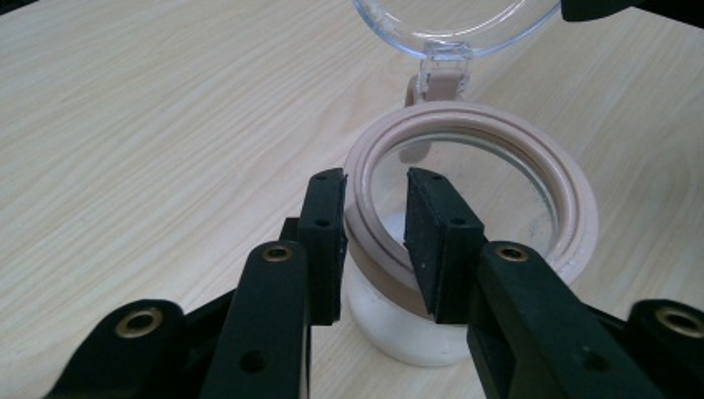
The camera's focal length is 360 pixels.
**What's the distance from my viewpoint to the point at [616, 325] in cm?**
6.3 centimeters.

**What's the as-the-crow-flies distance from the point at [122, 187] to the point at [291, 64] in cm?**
15.8 centimeters.

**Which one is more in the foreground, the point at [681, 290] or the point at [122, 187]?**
The point at [681, 290].

